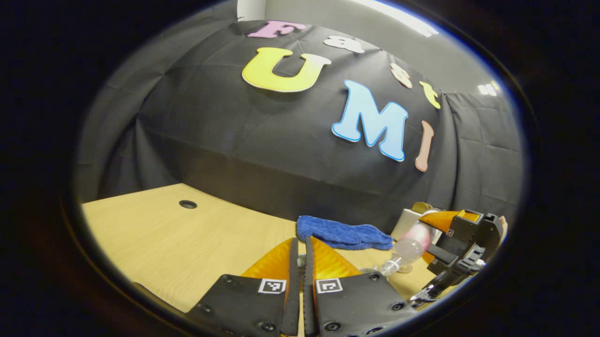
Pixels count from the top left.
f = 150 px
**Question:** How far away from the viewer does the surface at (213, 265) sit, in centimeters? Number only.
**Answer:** 17.3

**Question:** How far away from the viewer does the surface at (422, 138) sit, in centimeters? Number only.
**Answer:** 57.5

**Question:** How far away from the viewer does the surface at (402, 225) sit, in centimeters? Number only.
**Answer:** 51.2

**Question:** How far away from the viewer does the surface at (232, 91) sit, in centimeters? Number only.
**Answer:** 43.8

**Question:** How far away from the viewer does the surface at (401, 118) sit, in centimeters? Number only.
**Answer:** 55.6

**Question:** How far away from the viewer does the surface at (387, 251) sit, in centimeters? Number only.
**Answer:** 39.1

